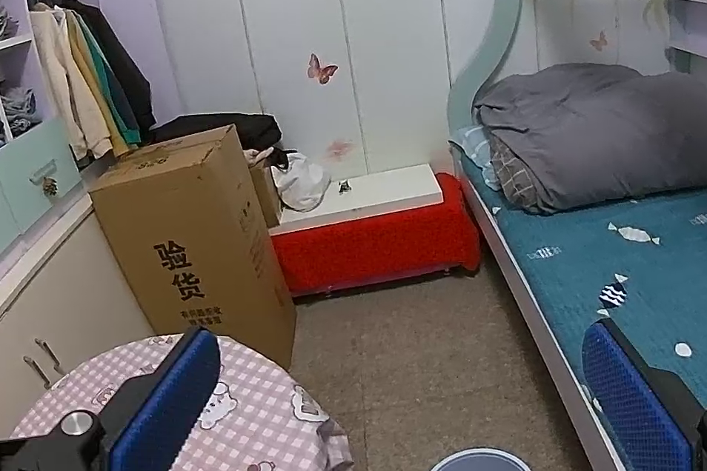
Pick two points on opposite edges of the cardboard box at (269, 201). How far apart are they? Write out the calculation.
Actual size ~ 24.4 cm
Edge pixels: (258, 164), (277, 224)
Size in pixels = sqrt((277 - 258)**2 + (224 - 164)**2) = 63 px
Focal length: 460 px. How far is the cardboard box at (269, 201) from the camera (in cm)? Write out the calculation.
Distance = focal length * actual size / size in pixels = 460 * 24.4 / 63 = 178.2 cm
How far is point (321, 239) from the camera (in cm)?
172.0
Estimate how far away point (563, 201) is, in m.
1.366
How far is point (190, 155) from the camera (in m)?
1.232
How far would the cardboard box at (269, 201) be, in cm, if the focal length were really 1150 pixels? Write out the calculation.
Distance = focal length * actual size / size in pixels = 1150 * 24.4 / 63 = 445.4 cm
